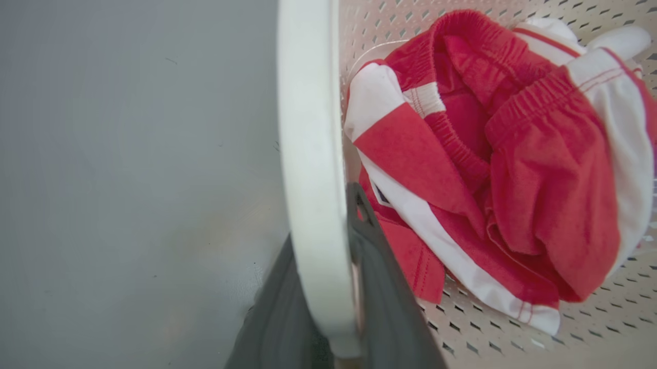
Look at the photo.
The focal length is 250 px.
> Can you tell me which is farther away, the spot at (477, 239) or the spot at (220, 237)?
spot at (220, 237)
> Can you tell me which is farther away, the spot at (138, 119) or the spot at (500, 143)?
spot at (138, 119)
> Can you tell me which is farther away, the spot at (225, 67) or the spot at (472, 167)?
spot at (225, 67)
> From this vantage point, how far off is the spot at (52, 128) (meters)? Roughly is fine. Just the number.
0.31
